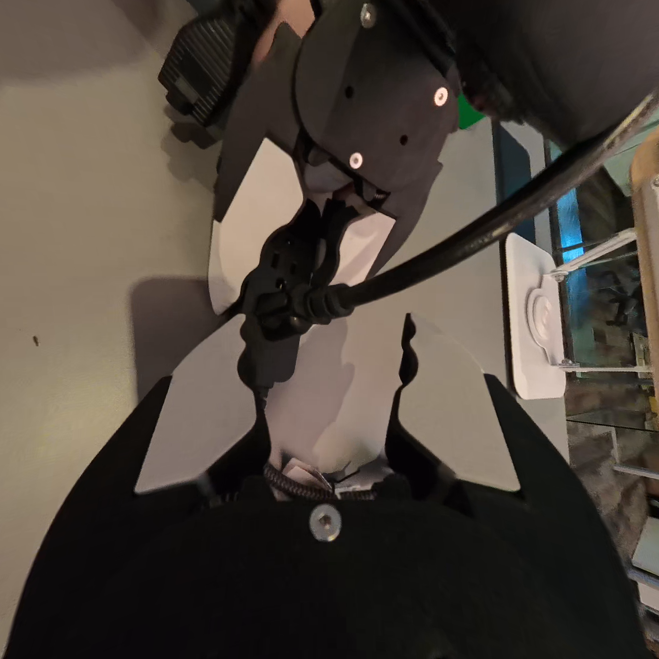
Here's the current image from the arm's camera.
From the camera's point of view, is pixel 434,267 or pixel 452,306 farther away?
pixel 452,306
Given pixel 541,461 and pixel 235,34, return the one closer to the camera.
pixel 541,461
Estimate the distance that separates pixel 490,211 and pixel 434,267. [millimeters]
20 millimetres
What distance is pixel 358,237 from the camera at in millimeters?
147 millimetres
